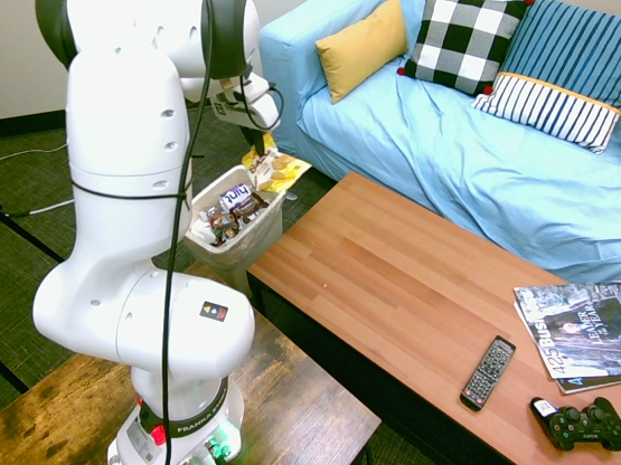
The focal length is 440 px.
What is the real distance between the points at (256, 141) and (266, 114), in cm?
12.2
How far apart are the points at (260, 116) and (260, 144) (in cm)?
13.5
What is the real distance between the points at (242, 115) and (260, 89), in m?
0.094
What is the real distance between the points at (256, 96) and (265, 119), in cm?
5.0
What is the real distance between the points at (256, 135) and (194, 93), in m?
0.237
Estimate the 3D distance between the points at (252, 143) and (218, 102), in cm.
12.3
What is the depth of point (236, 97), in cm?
92.6
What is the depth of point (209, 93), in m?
0.844
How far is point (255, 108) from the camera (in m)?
0.923
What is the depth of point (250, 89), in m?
0.911
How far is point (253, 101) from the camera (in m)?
0.923
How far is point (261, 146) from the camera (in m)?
1.068
